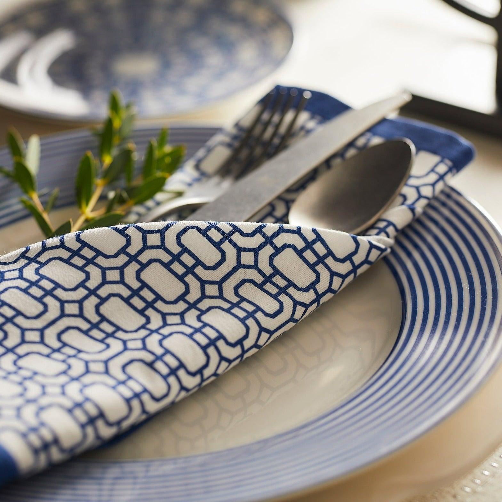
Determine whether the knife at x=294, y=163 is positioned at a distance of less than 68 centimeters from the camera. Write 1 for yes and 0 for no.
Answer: 1
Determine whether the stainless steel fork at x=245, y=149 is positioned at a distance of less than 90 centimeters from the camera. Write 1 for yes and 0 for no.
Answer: 1
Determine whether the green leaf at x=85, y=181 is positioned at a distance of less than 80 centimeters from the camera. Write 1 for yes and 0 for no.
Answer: 1
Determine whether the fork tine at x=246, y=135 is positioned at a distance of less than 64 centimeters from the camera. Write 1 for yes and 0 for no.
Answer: 1
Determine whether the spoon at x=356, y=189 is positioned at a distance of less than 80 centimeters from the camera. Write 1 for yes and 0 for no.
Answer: 1
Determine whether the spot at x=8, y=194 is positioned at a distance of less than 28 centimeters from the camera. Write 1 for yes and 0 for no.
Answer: 0
